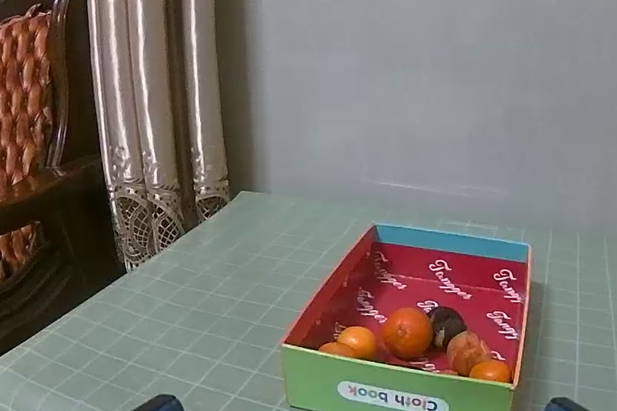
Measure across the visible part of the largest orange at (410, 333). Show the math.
Actual size ≈ 4.0 cm
Opposite edges: (386, 321), (430, 343)
Apparent size = √((430 - 386)² + (343 - 321)²) = 49 px
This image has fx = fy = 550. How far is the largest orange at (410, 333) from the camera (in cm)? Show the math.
Depth = focal length × actual size / apparent size = 550 × 4.0 / 49 = 44.9 cm
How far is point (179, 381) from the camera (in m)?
0.429
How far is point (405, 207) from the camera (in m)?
0.823
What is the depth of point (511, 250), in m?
0.541
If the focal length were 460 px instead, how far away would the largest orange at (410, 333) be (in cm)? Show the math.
Depth = focal length × actual size / apparent size = 460 × 4.0 / 49 = 37.6 cm
